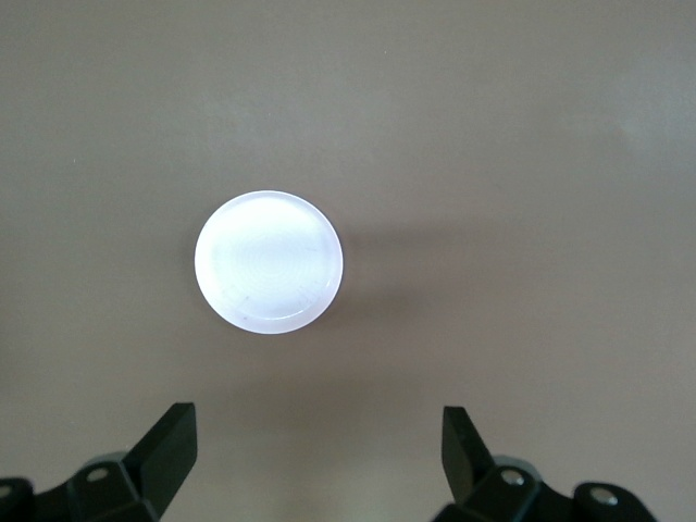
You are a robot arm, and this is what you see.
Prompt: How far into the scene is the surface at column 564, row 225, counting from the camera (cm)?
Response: Around 58 centimeters.

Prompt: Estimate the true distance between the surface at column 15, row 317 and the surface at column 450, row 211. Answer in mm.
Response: ~578 millimeters

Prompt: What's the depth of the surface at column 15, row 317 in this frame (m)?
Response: Somewhere near 0.53 meters.

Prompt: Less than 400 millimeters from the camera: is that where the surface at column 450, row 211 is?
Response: nope

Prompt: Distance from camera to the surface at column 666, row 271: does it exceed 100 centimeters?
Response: nope

